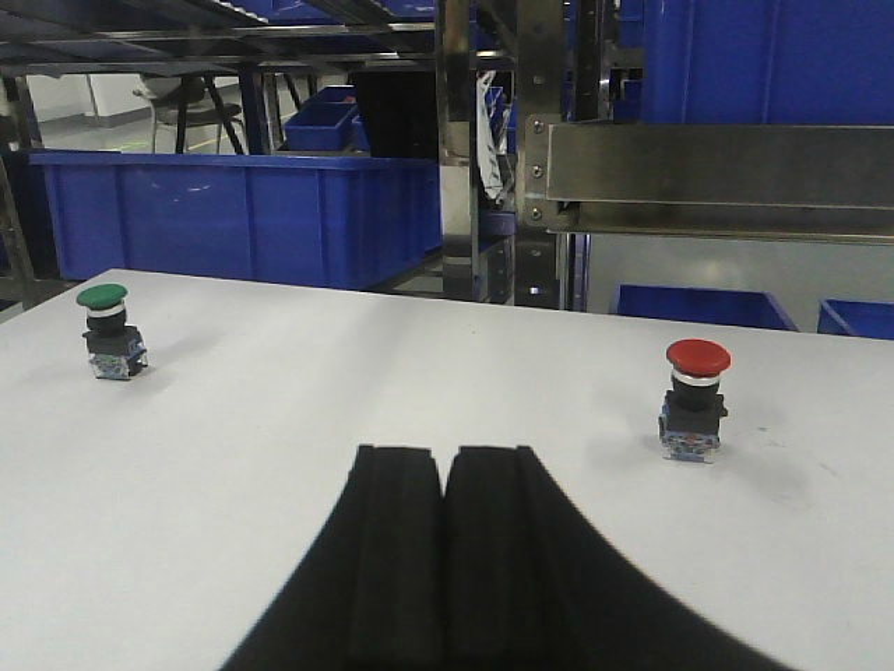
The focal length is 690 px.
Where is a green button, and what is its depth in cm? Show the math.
Pixel: (104, 297)
Endpoints: (77, 297), (123, 297)
Size in the image = 123 - 77 = 46 px
True size: about 3.7 cm
Depth = focal length * true size / size in the image = 690 * 3.7 / 46 = 55.5 cm
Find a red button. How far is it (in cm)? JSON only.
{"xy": [693, 357], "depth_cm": 43.3}
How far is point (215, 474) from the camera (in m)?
0.446
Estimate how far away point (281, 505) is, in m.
0.414
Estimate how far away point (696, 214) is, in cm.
63.4
